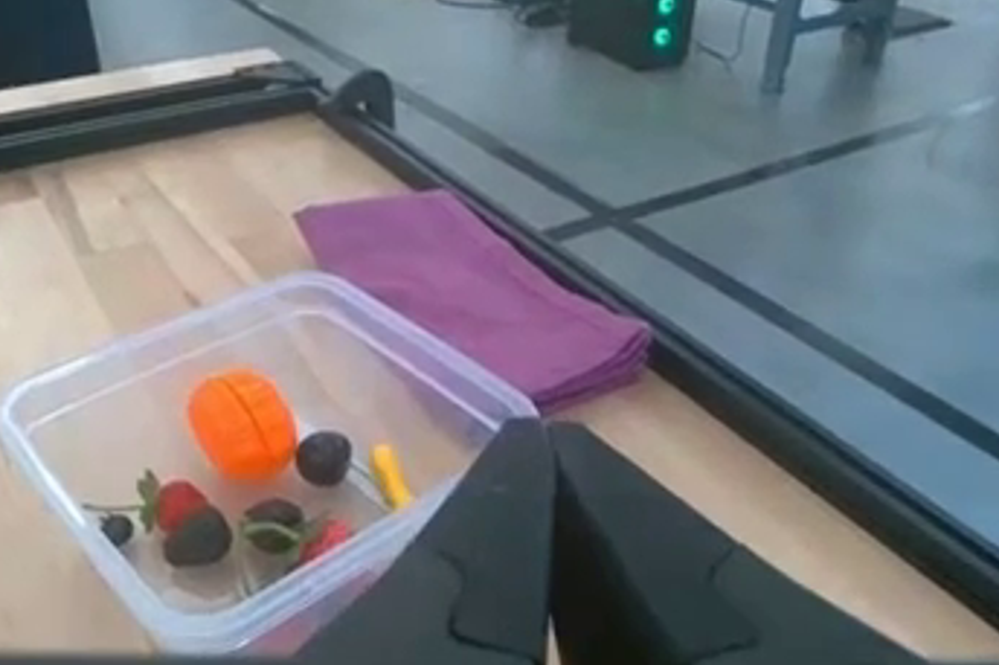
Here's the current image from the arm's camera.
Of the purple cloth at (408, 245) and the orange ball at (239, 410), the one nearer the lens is the orange ball.
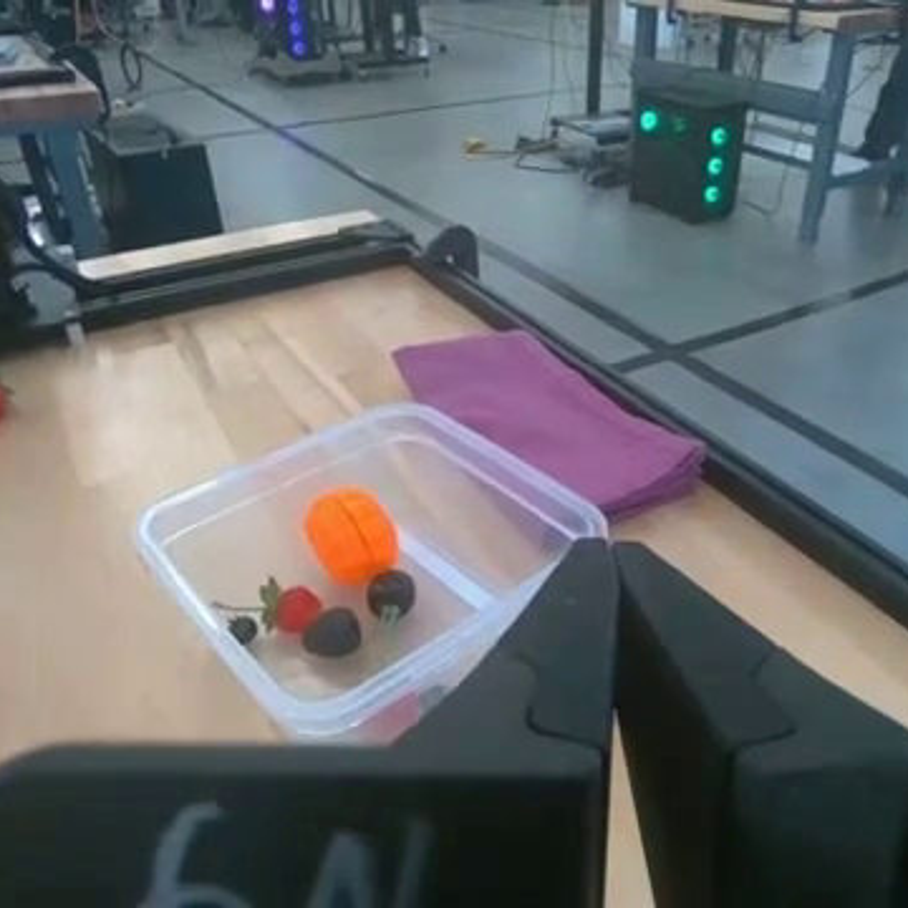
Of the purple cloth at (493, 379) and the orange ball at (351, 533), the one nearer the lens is the orange ball.
